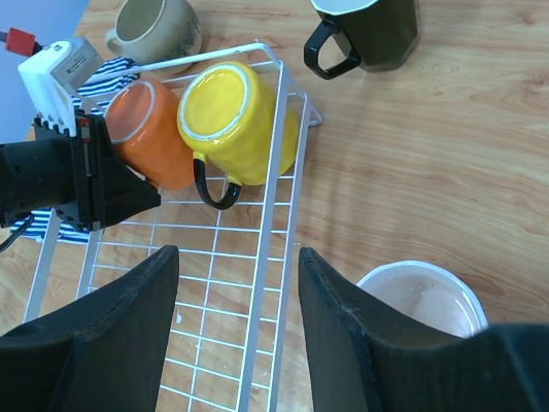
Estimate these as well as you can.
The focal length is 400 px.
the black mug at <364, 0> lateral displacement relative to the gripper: Right by 9 centimetres.
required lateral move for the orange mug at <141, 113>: Left.
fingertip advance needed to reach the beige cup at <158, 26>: 39 centimetres.
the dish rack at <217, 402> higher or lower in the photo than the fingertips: Lower.
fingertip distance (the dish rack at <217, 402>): 31 centimetres.
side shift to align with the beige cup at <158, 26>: Left by 11 centimetres.
